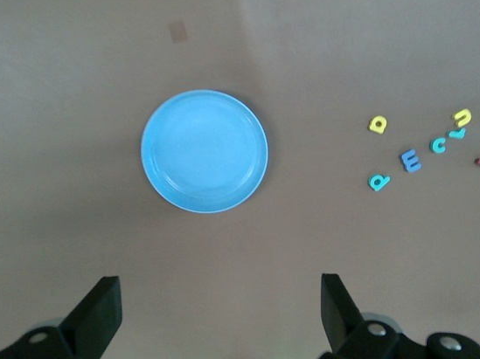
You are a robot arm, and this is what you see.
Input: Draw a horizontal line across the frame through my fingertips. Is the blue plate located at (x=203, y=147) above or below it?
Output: above
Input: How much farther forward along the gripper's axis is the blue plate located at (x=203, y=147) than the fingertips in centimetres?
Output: 38.9 cm
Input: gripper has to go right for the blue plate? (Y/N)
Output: N
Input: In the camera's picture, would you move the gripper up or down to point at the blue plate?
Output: up
